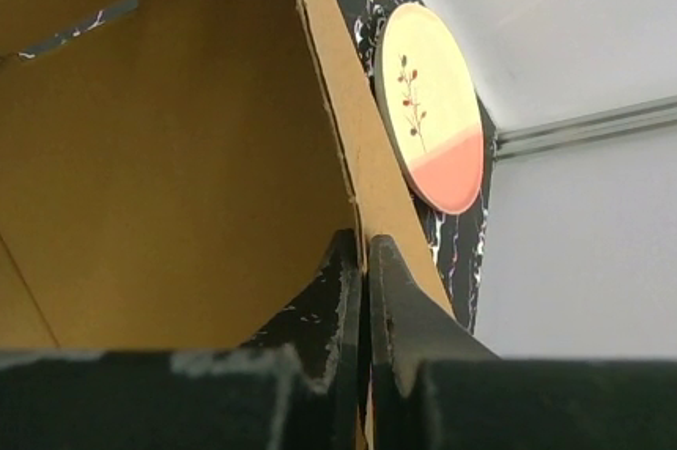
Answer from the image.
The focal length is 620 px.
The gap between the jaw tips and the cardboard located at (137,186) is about 8.6 centimetres.
